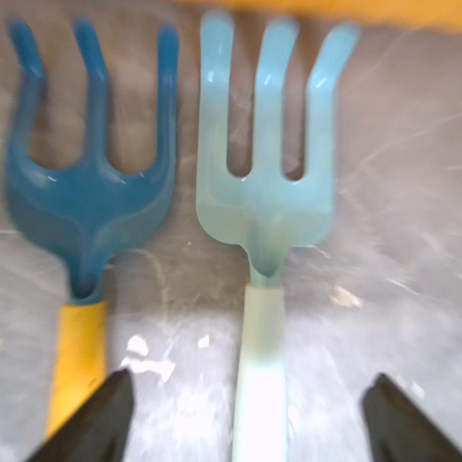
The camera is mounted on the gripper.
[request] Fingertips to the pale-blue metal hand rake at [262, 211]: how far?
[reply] That's about 7.7 cm.
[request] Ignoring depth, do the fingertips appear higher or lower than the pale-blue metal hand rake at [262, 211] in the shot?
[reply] The fingertips are lower in the shot.
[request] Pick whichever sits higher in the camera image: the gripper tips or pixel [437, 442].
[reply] In the camera image, the gripper tips appear higher than pixel [437, 442].
